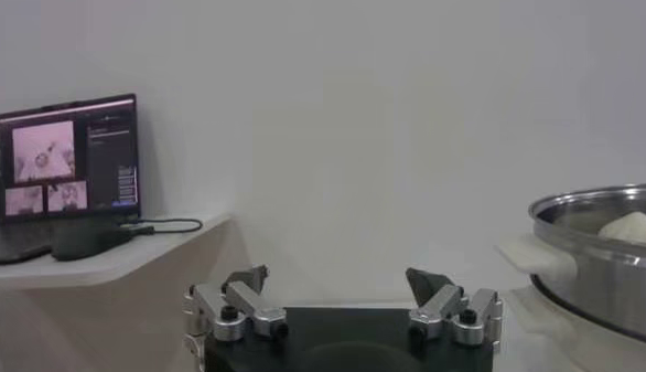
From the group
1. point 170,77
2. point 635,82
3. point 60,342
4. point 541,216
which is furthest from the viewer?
point 60,342

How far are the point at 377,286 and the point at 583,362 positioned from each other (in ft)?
1.322

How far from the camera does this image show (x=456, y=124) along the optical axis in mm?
644

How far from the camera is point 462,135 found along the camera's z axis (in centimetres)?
64.4

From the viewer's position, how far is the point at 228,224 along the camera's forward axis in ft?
2.440

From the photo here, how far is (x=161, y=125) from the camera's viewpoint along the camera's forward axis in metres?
0.752

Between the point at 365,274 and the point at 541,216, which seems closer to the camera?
the point at 541,216

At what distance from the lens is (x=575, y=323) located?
12.31 inches

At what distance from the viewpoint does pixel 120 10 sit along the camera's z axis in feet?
2.462

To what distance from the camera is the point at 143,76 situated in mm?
751

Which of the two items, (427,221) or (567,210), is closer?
(567,210)

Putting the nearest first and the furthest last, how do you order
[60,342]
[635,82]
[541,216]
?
[541,216] → [635,82] → [60,342]

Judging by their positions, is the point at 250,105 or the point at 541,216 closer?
the point at 541,216

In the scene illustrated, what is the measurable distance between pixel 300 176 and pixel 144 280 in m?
0.426

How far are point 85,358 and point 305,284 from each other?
0.588 m

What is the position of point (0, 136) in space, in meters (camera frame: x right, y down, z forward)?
(-0.703, -0.108, 0.785)

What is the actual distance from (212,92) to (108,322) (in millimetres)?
581

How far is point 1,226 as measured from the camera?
2.490ft

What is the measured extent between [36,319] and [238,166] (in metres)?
0.652

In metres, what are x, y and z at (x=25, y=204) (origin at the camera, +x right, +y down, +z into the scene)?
(-0.634, 0.040, 0.768)

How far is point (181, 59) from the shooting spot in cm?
73.2

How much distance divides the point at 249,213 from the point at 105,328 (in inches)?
18.15

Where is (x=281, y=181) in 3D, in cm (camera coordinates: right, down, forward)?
(-8.1, -0.9, 71.4)
